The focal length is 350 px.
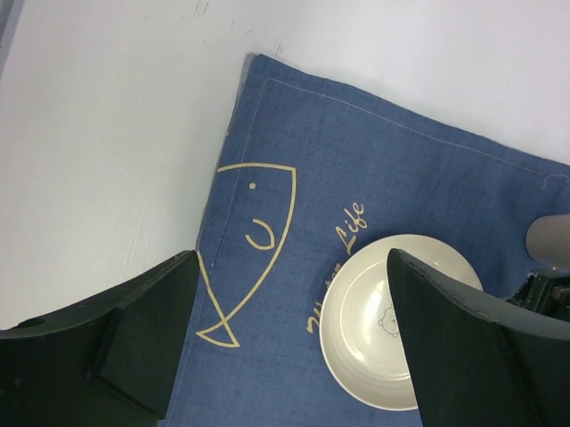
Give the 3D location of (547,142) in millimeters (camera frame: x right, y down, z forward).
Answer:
(325, -90, 433)

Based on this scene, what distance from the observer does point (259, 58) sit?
375mm

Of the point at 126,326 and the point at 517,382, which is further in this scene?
the point at 126,326

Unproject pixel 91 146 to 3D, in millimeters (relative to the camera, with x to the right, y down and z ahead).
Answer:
(-206, -70, 358)

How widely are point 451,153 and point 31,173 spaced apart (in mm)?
457

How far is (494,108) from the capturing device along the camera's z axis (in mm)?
422

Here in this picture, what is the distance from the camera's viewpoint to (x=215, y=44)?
373mm

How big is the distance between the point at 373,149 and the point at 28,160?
14.36 inches

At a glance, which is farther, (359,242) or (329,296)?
(359,242)

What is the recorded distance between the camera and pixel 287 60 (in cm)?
38.4

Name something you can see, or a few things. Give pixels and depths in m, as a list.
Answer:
- plate (374, 329): 0.403 m
- cloth (356, 151): 0.392 m

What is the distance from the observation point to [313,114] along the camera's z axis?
382 millimetres

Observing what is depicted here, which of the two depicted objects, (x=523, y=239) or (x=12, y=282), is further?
(x=523, y=239)

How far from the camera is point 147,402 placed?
10.0 centimetres

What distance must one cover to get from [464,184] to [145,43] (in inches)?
15.37

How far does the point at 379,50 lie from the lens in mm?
399

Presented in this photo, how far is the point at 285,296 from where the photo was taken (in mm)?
390

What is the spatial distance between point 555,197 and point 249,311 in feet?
1.325
